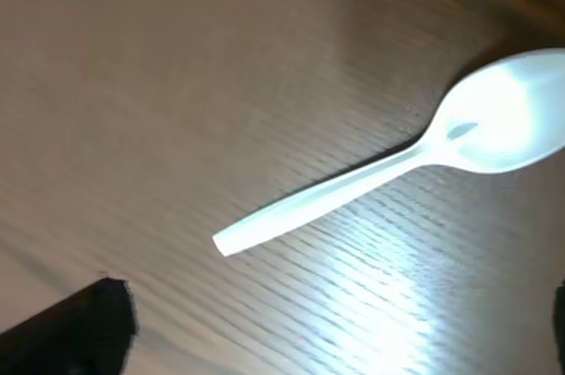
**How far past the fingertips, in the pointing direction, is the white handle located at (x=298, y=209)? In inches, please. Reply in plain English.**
The forward distance from the fingertips along the tool axis to the white handle located at (x=298, y=209) is 4.0 inches.

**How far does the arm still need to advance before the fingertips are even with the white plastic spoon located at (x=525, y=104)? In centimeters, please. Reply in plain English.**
Projected onto the approach axis, the distance from the fingertips to the white plastic spoon located at (x=525, y=104) comes to 8.8 centimeters.

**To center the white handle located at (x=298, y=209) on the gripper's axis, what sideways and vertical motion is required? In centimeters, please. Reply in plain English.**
In the gripper's own frame, pointing the fingers straight at the white handle located at (x=298, y=209) calls for a shift of 1.6 centimeters to the left and 4.7 centimeters down.

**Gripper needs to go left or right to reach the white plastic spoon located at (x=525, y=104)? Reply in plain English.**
Relative to the gripper, the white plastic spoon located at (x=525, y=104) is on the right.

